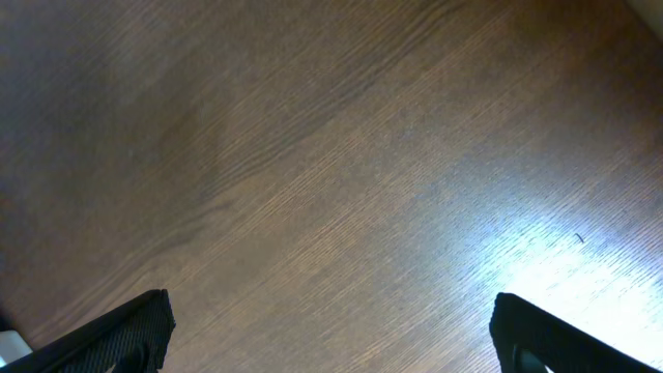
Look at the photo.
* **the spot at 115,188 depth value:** 31.4 centimetres
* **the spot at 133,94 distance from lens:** 31.2 centimetres
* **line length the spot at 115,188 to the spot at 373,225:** 24.4 centimetres
